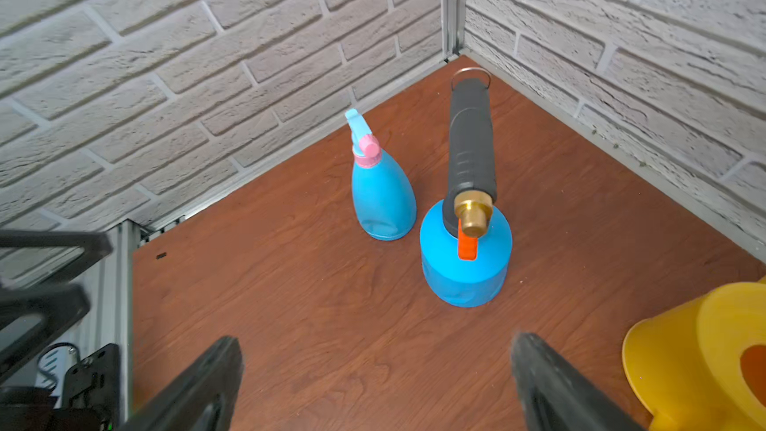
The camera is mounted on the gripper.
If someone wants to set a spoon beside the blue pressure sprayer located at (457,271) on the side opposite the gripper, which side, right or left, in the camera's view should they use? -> Right.
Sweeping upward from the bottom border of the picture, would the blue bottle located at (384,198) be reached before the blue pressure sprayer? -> No.
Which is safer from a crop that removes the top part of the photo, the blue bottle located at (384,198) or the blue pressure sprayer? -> The blue pressure sprayer.
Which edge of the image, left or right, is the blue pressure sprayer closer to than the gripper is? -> Right.
